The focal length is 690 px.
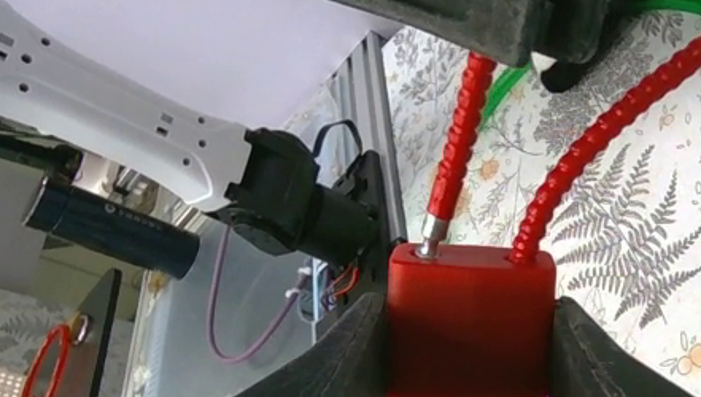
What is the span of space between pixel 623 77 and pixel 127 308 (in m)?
1.263

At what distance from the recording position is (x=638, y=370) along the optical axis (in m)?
0.091

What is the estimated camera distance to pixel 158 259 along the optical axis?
3.247 feet

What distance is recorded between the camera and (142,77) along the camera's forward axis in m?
0.877

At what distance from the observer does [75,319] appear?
4.826 ft

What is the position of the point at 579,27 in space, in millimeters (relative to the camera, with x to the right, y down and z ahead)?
(35, -26, 102)

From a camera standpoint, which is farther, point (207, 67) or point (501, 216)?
point (207, 67)

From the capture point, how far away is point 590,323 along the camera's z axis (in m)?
0.114

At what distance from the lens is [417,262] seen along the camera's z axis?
13.1 cm

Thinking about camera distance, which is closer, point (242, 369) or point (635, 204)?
point (635, 204)

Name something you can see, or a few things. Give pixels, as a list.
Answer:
- red ribbed cable (684, 56)

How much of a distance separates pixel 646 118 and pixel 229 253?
1.987ft

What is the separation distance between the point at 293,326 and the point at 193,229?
16.11 inches

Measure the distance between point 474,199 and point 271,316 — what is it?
0.975 ft

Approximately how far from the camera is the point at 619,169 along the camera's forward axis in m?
0.426

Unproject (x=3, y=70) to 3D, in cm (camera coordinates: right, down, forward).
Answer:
(-21.1, -7.9, 47.2)

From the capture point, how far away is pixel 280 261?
0.781m

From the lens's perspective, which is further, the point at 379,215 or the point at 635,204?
the point at 379,215
